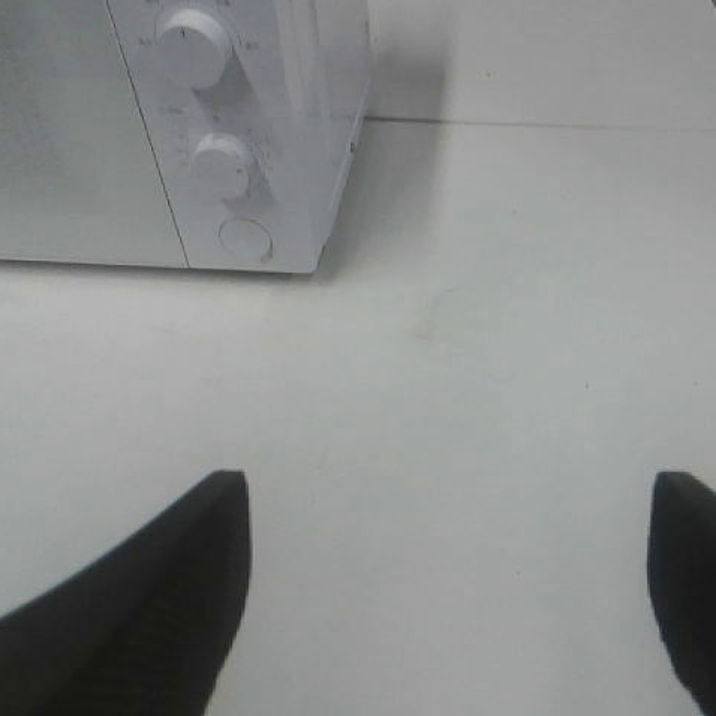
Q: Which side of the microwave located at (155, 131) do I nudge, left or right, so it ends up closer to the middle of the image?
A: left
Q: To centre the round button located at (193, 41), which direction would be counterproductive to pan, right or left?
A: right
